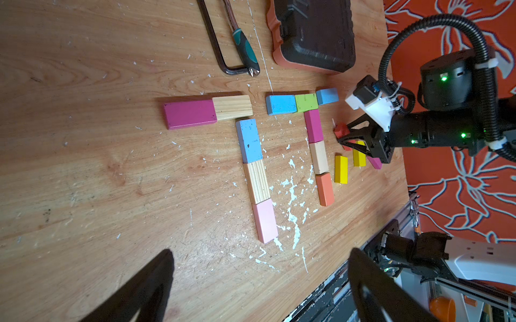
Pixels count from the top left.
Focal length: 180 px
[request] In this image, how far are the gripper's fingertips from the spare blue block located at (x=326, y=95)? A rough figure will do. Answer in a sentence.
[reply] Measured at the fingertips, my distance to the spare blue block located at (x=326, y=95) is 36 centimetres.
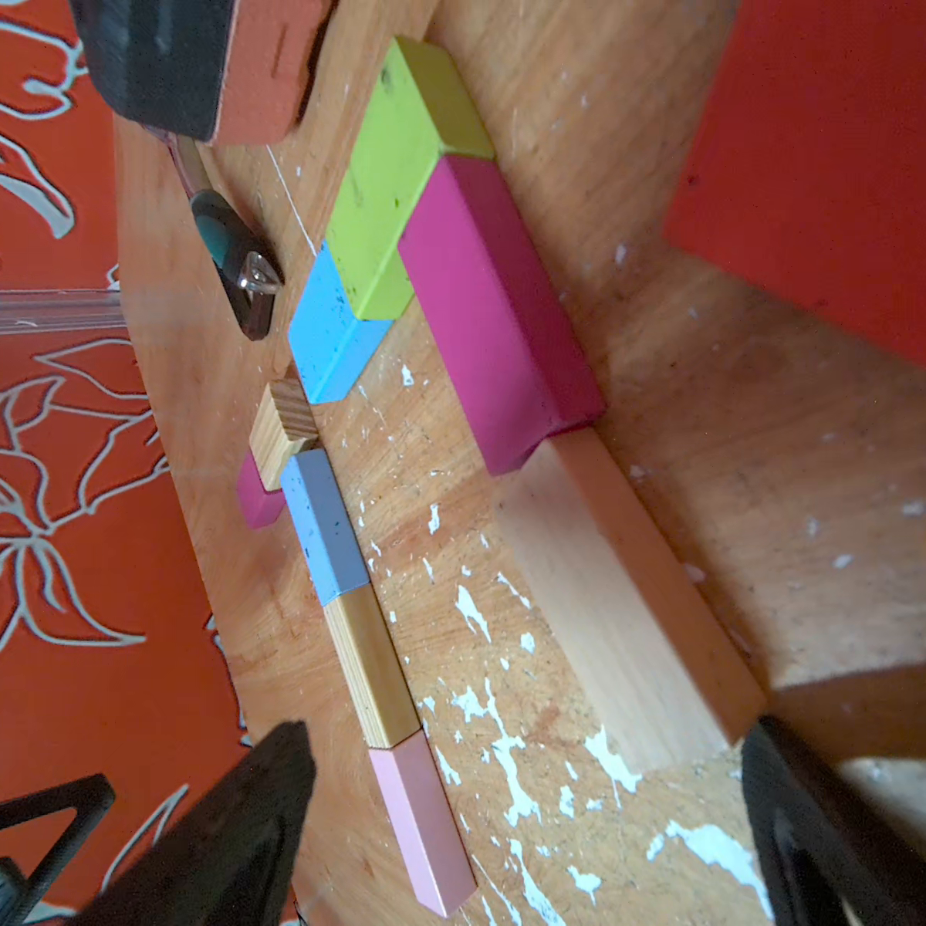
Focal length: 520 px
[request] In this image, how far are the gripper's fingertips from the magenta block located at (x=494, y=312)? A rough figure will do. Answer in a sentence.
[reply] Measured at the fingertips, my distance to the magenta block located at (x=494, y=312) is 8 centimetres.
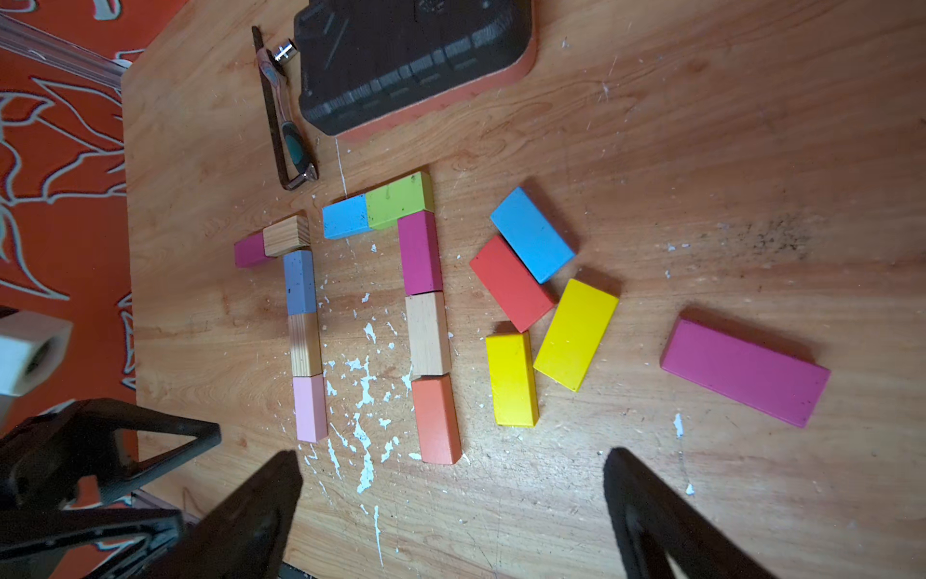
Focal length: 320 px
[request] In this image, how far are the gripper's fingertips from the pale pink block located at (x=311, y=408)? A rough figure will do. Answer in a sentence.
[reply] Measured at the fingertips, my distance to the pale pink block located at (x=311, y=408) is 28 centimetres.
